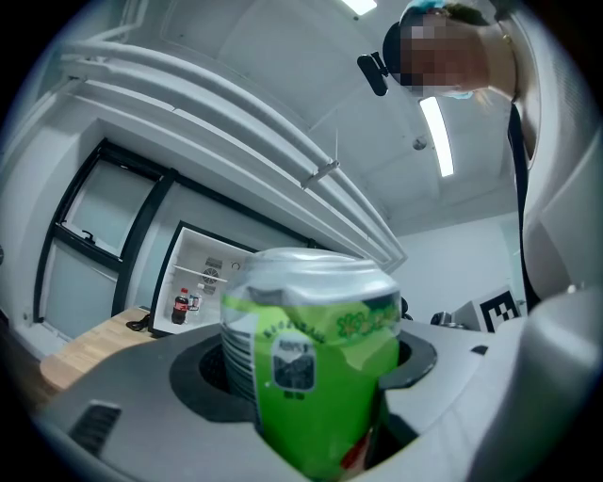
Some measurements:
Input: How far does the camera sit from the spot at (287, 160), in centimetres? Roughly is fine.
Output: 101 cm
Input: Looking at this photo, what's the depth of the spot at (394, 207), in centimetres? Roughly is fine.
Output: 293 cm
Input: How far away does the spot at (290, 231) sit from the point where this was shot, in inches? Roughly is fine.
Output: 67 in
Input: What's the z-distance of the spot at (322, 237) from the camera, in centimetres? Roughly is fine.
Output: 173 cm
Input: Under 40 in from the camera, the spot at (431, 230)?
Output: nope
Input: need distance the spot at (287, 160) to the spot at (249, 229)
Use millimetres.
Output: 765 mm
